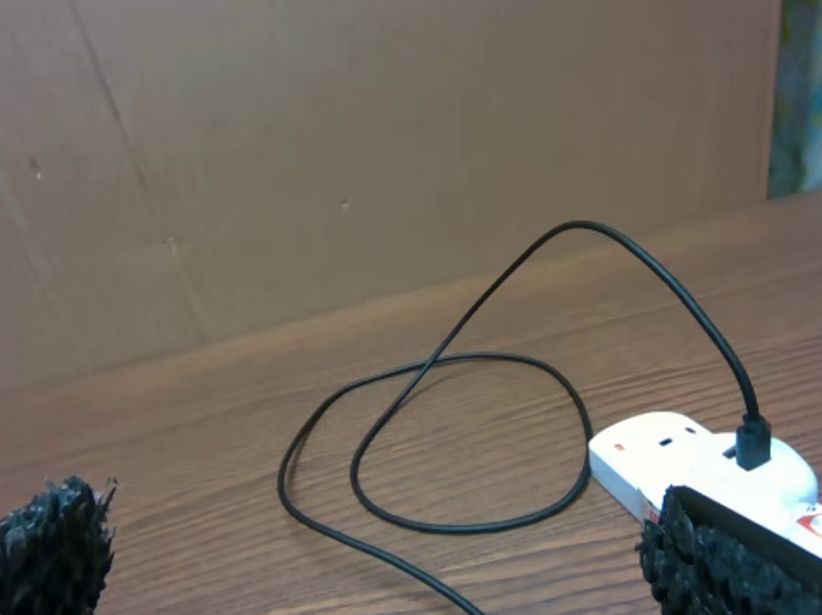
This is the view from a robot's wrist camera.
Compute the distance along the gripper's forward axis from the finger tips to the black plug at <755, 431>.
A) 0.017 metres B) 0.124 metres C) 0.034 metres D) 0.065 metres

B

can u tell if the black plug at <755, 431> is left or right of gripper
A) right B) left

A

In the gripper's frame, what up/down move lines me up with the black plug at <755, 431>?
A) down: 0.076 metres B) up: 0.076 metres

A

